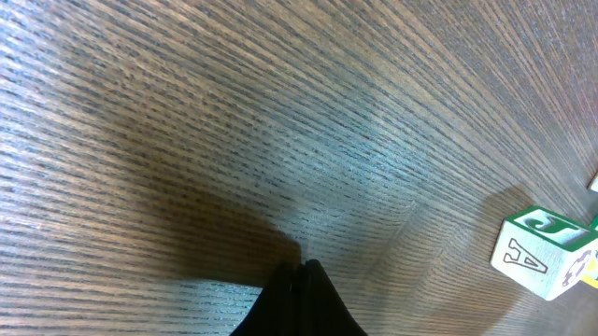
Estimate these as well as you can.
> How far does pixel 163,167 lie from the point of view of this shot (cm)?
6.7cm
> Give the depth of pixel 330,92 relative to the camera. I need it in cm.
8.0cm
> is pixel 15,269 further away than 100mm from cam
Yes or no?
no
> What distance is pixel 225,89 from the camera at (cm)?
6.7cm
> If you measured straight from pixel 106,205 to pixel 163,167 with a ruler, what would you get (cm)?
1.4cm
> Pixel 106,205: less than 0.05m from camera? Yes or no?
no
